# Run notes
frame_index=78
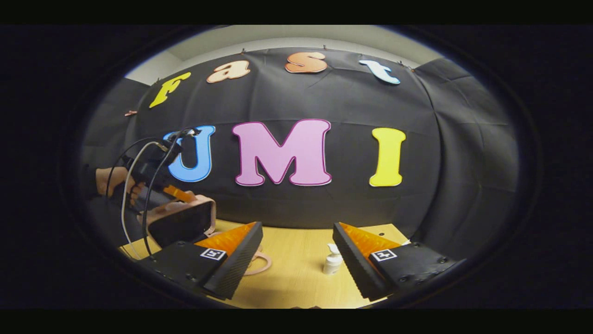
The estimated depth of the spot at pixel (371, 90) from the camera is 39 cm.
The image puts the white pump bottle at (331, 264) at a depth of 30 cm.
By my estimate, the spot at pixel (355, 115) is 43 cm from the camera.
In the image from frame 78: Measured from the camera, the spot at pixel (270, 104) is 42 cm away.
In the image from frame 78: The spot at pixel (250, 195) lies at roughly 55 cm from the camera.
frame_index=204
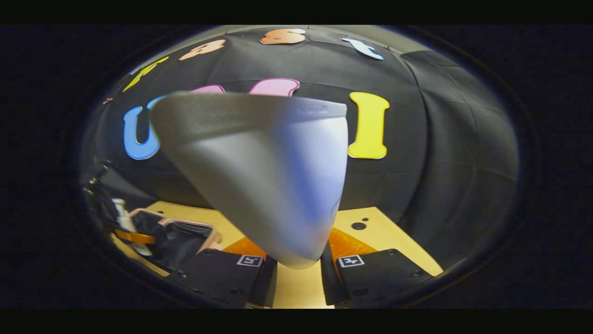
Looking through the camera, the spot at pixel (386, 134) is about 42 cm away.
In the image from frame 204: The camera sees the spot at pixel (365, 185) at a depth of 51 cm.
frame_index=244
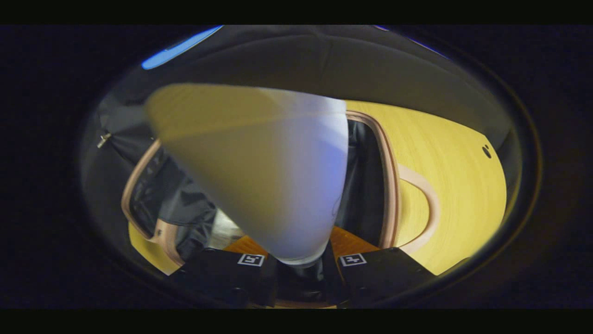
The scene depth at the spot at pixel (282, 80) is 26 cm.
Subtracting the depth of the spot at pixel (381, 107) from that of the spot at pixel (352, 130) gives -7 cm.
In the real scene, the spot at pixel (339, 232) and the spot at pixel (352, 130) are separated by 16 cm, point to point.
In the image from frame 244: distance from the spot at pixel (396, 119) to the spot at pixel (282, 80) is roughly 30 cm
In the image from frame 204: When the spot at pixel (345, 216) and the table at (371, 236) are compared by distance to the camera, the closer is the table at (371, 236).
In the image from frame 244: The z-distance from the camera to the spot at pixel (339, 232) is 12 cm.
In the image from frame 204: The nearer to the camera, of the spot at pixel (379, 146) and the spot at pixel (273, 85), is the spot at pixel (273, 85).
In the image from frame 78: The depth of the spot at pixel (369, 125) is 44 cm.
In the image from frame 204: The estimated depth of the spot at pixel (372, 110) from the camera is 37 cm.
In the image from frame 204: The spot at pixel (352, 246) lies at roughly 9 cm from the camera.
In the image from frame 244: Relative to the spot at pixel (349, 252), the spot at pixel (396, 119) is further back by 15 cm.
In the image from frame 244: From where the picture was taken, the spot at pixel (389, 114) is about 25 cm away.
